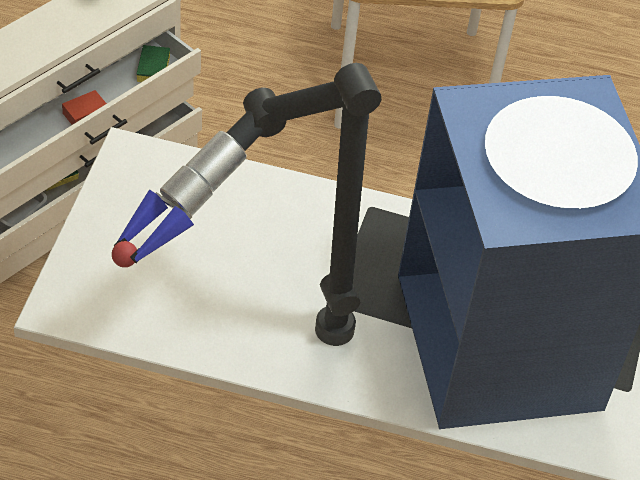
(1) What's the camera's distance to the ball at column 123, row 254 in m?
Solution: 2.25 metres.
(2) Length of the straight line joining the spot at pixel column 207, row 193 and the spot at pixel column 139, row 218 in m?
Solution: 0.11 metres.
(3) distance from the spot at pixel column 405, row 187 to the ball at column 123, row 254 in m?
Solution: 1.65 metres.
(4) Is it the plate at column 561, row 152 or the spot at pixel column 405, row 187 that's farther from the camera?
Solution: The spot at pixel column 405, row 187.
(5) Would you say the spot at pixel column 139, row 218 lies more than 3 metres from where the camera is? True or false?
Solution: False.
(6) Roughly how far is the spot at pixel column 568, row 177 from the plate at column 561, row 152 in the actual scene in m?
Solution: 0.05 metres.
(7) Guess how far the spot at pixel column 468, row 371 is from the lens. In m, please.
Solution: 2.40 metres.
